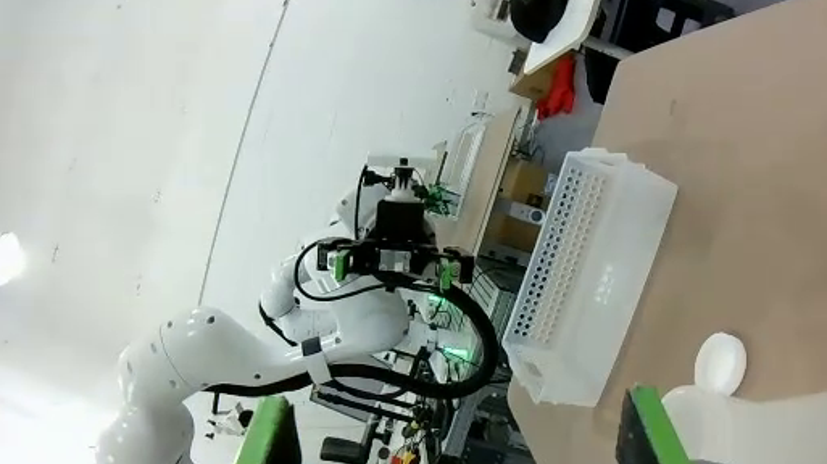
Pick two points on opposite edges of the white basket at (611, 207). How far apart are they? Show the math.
Actual size ≈ 27.5 cm
Opposite edges: (543, 399), (627, 159)
Size in the image = √((627 - 543)² + (399 - 159)²) = 254 px
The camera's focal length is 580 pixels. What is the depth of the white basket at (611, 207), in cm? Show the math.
Distance from the camera = focal length × actual size / size in the image = 580 × 27.5 / 254 = 62.8 cm
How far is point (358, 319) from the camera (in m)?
0.728
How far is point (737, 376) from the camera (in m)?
0.403
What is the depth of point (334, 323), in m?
0.745
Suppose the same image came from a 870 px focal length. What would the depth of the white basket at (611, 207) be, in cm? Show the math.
Distance from the camera = focal length × actual size / size in the image = 870 × 27.5 / 254 = 94.2 cm
